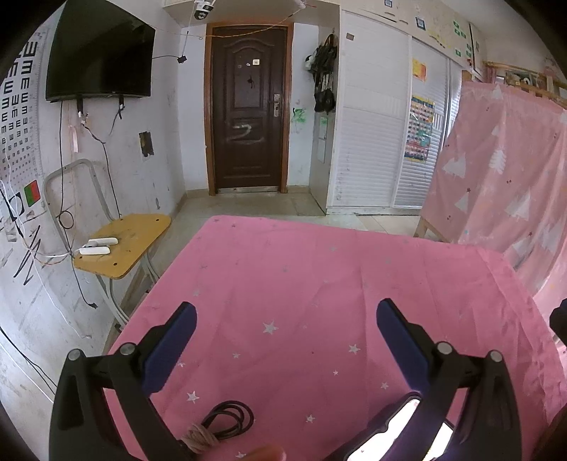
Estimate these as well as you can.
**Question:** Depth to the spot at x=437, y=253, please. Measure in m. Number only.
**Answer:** 0.279

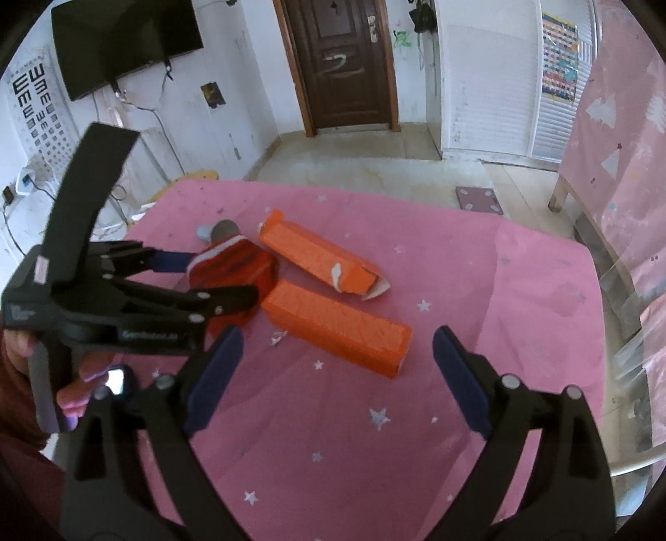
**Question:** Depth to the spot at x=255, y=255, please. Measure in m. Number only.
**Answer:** 0.195

